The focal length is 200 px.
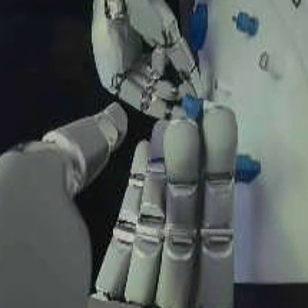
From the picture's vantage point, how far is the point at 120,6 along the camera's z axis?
0.18 meters

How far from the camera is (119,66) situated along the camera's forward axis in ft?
0.66

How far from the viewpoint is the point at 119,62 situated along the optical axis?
0.655ft

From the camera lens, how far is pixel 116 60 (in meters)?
0.20

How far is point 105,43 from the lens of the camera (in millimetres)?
191
